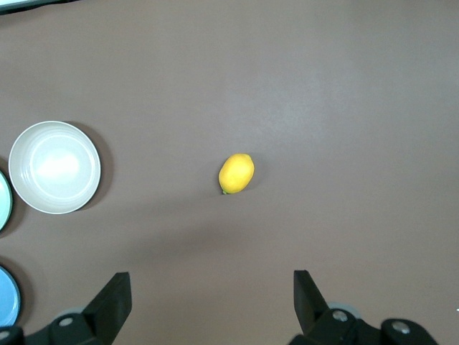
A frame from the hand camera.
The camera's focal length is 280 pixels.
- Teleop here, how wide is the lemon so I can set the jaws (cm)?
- My estimate is 7.7 centimeters.
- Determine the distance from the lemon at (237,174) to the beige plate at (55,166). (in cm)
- Straight line: 39.7 centimeters.
